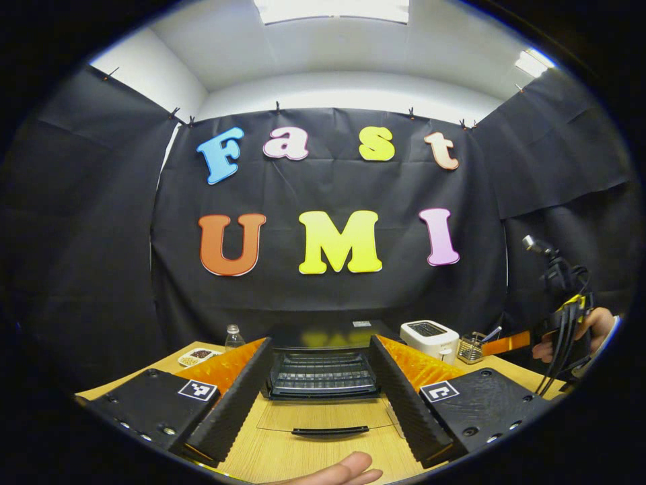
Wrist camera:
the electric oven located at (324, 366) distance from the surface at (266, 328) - 35.9 cm.
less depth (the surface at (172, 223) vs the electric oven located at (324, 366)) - The electric oven located at (324, 366).
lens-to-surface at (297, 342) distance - 41.9 cm.
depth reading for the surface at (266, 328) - 77.8 cm.
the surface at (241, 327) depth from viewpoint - 77.4 cm.
